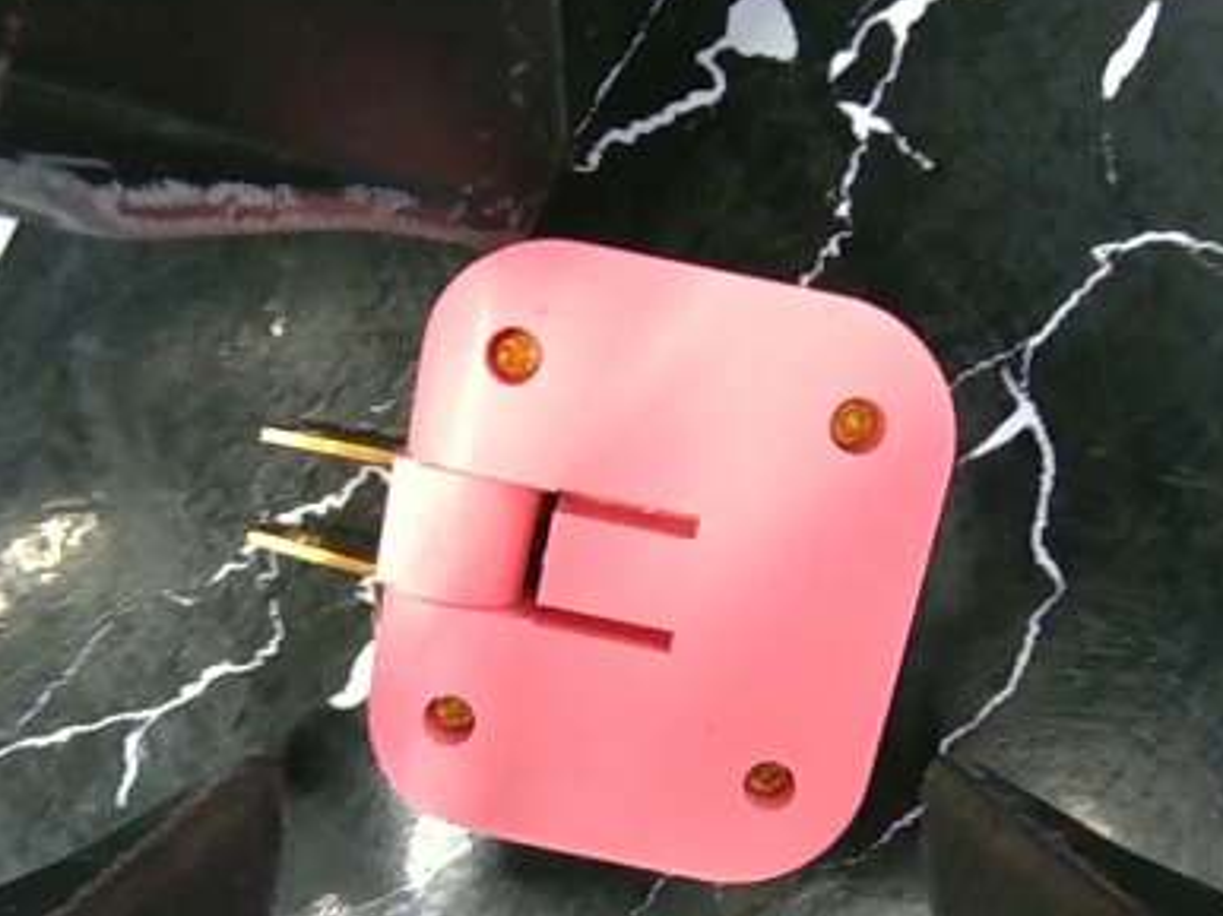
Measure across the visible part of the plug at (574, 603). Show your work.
Actual size ~ 6.4 cm
Edges: (523, 846), (648, 256)
Size in pixels = sqrt((648 - 523)**2 + (846 - 256)**2) = 603 px
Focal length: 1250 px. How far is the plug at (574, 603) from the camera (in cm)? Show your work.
Distance = focal length * actual size / size in pixels = 1250 * 6.4 / 603 = 13.3 cm
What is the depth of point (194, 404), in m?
0.15
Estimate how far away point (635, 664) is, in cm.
13.2
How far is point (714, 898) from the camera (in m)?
0.16
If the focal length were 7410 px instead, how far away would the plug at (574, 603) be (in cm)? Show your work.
Distance = focal length * actual size / size in pixels = 7410 * 6.4 / 603 = 78.6 cm
